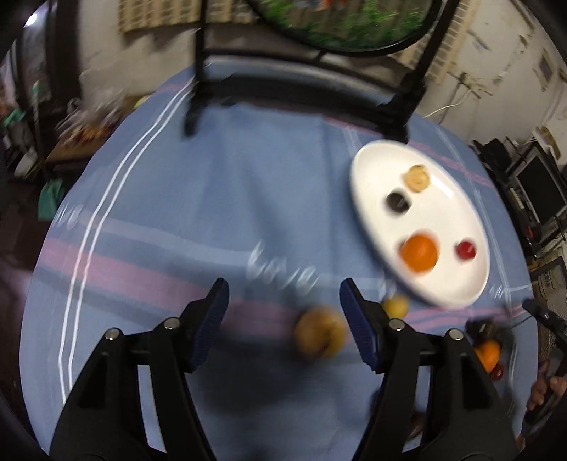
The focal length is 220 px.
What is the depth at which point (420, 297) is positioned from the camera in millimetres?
201

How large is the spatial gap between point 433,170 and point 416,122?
224 millimetres

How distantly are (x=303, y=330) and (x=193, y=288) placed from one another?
0.304ft

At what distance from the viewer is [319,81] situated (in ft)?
1.390

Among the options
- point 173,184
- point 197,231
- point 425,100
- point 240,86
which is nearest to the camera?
point 197,231

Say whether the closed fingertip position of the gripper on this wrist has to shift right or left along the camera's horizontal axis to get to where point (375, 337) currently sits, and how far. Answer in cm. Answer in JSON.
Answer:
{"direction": "right", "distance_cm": 3.5}

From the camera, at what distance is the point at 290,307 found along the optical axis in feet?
0.555

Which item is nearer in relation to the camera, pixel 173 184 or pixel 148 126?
pixel 173 184

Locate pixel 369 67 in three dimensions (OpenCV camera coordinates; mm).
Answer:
(392, -713, 740)

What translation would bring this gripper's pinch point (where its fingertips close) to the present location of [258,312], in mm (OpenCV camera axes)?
(-19, 35, 31)

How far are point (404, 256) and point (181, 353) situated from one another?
212mm

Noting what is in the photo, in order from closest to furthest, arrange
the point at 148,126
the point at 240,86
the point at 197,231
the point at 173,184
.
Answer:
the point at 197,231, the point at 173,184, the point at 148,126, the point at 240,86

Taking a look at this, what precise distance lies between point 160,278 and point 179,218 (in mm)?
62

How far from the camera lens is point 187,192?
20.8cm

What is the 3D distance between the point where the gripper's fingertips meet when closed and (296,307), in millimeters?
54

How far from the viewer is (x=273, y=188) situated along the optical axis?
0.765 ft

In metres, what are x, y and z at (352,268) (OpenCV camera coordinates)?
(0.069, 0.043, 0.205)

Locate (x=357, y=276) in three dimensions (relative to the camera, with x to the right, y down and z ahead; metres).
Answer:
(0.074, 0.051, 0.202)

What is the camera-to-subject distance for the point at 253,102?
323 millimetres

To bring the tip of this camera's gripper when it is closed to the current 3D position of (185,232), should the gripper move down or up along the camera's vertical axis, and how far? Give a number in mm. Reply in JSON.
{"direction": "up", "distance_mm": 28}

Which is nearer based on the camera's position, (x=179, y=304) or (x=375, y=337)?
(x=375, y=337)

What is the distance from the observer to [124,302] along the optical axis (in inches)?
5.37

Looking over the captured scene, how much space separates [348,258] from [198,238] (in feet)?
0.476

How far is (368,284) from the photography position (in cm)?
20.0

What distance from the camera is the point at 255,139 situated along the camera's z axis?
0.273 metres

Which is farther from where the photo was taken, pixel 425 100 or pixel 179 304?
pixel 425 100

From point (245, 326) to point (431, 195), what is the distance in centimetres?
32.5
